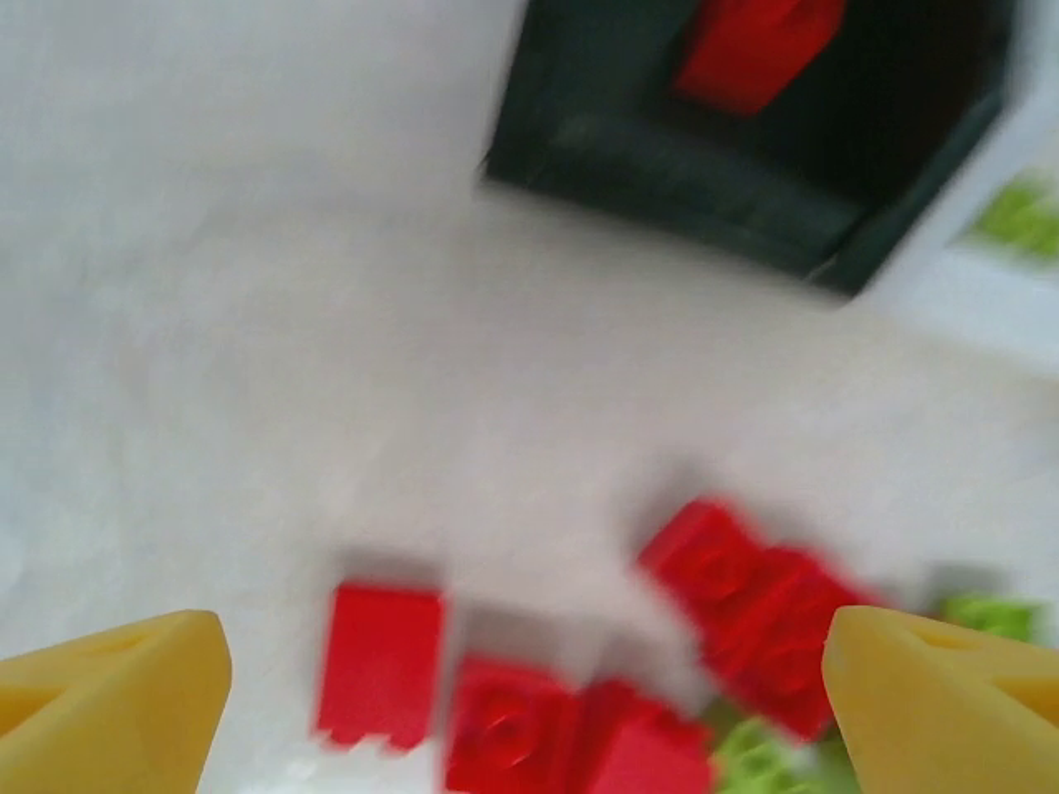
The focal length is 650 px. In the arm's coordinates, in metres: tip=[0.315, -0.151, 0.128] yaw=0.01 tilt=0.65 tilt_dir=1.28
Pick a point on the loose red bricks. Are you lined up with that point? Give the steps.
Loose red bricks: pixel (381, 662)
Where the gripper would land if lowered vertically: (447, 573)
Offset right in the picture ~ -0.019 m
Offset up in the picture ~ -0.021 m
Picture right, in the arm's axes = (cos(yaw), sin(yaw)) = (cos(0.01), sin(0.01)) = (1.000, 0.010)
Picture up, in the arm's axes = (-sin(yaw), cos(yaw)) = (-0.010, 1.000)
Move = offset right * picture right + offset up * picture up = -0.019 * (1.000, 0.010) + (-0.021) * (-0.010, 1.000) = (-0.019, -0.021) m
Target = tip + move = (0.315, -0.151) + (-0.019, -0.021) = (0.296, -0.172) m
Length of the move = sqrt((-0.019)**2 + (-0.021)**2) = 0.028 m
Lined up (within 0.02 m)? 0.028 >= 0.02, so no
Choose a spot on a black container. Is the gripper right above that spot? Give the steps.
Black container: pixel (695, 182)
Where the gripper would land if lowered vertically: (447, 573)
Offset right in the picture ~ 0.063 m
Offset up in the picture ~ 0.108 m
Picture right, in the arm's axes = (cos(yaw), sin(yaw)) = (cos(0.01), sin(0.01)) = (1.000, 0.010)
Picture up, in the arm's axes = (-sin(yaw), cos(yaw)) = (-0.010, 1.000)
Move = offset right * picture right + offset up * picture up = 0.063 * (1.000, 0.010) + 0.108 * (-0.010, 1.000) = (0.062, 0.109) m
Target = tip + move = (0.315, -0.151) + (0.062, 0.109) = (0.377, -0.042) m
Length of the move = sqrt(0.062**2 + 0.109**2) = 0.125 m
Lined up (within 0.02 m)? 0.125 >= 0.02, so no
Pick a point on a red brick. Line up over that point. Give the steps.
Red brick: pixel (758, 47)
Where the gripper would land if lowered vertically: (447, 573)
Offset right in the picture ~ 0.086 m
Offset up in the picture ~ 0.153 m
Picture right, in the arm's axes = (cos(yaw), sin(yaw)) = (cos(0.01), sin(0.01)) = (1.000, 0.010)
Picture up, in the arm's axes = (-sin(yaw), cos(yaw)) = (-0.010, 1.000)
Move = offset right * picture right + offset up * picture up = 0.086 * (1.000, 0.010) + 0.153 * (-0.010, 1.000) = (0.084, 0.154) m
Target = tip + move = (0.315, -0.151) + (0.084, 0.154) = (0.399, 0.003) m
Length of the move = sqrt(0.084**2 + 0.154**2) = 0.175 m
Lined up before the move (within 0.02 m)? 0.175 >= 0.02, so no
